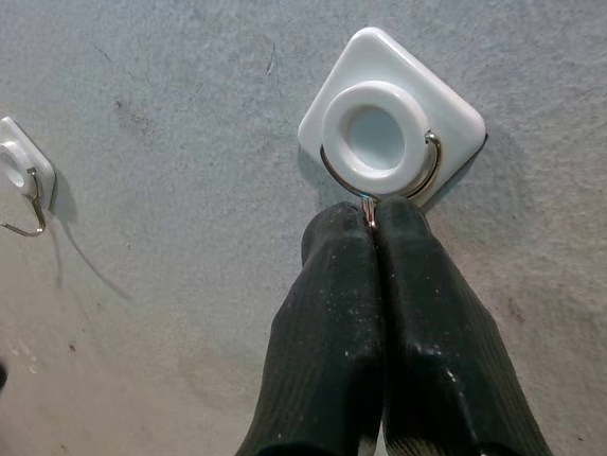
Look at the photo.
Teleop here, how wide is the white diamond-shaped hook mount located at 375,114 so I can set the jaws? A rough figure will do. Spell it out.
Four centimetres
I want to know how far the white diamond-shaped hook mount located at 375,114 is from the camera. A rough figure will do. Spell it out.
Eleven centimetres
